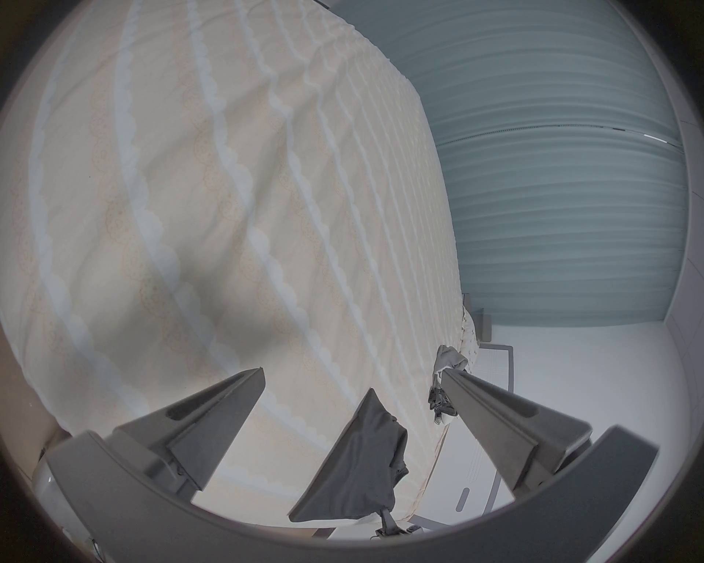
point (331, 261) camera range: 8.9 inches.
range to point (466, 327): 51.1 inches.
point (497, 133) camera distance: 33.8 inches.
estimated depth of point (443, 430): 38.9 inches.
